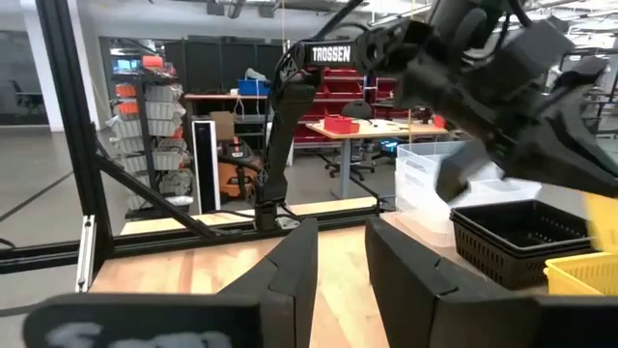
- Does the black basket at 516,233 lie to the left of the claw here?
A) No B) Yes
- A)
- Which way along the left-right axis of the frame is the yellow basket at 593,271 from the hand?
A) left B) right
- B)
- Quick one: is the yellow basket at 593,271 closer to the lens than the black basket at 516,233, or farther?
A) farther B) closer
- B)
